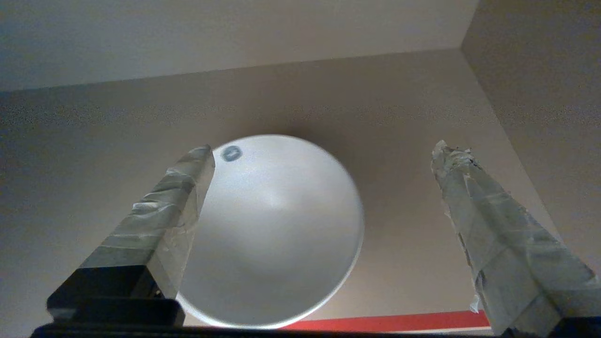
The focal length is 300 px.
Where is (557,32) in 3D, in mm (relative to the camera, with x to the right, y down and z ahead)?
(166, -90, 191)

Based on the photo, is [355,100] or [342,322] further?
[355,100]

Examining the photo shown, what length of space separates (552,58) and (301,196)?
0.195 meters

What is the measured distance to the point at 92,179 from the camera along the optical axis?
27.7 cm

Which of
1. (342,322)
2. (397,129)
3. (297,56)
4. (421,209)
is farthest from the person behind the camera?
(297,56)

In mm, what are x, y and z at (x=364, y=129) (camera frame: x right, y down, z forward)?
(61, -41, 290)

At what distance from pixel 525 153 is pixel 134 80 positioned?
400mm

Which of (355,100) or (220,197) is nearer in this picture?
(220,197)

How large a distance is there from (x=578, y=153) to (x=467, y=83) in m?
0.141

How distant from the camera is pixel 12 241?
0.248 meters

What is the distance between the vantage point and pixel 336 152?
277 millimetres

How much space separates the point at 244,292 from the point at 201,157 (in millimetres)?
104

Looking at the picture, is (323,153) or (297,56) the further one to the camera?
(297,56)

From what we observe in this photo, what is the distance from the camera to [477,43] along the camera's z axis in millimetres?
288

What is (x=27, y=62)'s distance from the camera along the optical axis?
330 mm

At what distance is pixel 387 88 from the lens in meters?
0.317

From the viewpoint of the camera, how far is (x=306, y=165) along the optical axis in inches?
8.72

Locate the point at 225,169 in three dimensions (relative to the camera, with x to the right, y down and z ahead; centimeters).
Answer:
(-5.6, -0.1, 22.3)

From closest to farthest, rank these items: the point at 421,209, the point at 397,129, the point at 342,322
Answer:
1. the point at 342,322
2. the point at 421,209
3. the point at 397,129

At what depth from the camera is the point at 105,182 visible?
0.275m

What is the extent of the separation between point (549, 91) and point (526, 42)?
4.5 cm

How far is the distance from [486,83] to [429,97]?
5.0 centimetres

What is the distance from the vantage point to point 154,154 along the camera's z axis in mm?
289
